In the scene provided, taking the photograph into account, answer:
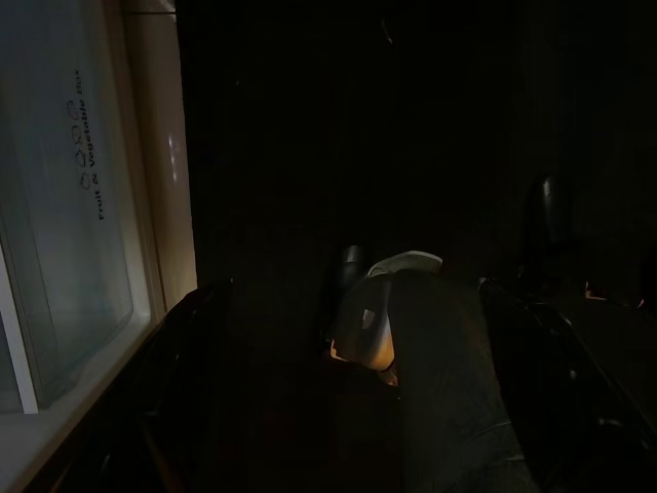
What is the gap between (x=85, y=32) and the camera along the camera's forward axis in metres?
0.382

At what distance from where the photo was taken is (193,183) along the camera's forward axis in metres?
0.625

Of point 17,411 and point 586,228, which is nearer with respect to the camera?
point 17,411

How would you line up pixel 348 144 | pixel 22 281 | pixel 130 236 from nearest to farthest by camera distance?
1. pixel 22 281
2. pixel 130 236
3. pixel 348 144

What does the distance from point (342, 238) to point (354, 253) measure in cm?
3.1

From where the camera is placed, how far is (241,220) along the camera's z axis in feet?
2.114

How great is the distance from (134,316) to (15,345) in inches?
7.03

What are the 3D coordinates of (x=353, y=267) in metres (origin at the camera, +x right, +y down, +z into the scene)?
(0.031, 0.035, 0.649)

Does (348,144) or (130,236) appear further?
(348,144)

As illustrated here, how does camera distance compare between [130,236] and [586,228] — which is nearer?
[130,236]

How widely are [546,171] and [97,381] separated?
2.115 feet

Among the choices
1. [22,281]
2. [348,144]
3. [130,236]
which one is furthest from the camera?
[348,144]

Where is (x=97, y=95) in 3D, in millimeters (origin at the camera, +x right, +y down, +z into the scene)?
(-226, -143, 394)

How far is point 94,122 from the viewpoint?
1.290ft

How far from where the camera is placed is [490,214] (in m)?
0.644

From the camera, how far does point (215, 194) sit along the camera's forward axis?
629 mm

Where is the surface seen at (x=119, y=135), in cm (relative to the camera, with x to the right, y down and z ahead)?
(-22.6, -11.6, 43.8)

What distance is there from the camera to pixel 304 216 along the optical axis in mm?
654

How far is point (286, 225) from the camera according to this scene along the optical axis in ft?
2.150

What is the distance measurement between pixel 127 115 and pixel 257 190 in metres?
0.217

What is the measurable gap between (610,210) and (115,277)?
0.705 m

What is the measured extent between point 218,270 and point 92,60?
0.346 m

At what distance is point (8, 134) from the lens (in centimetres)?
29.6
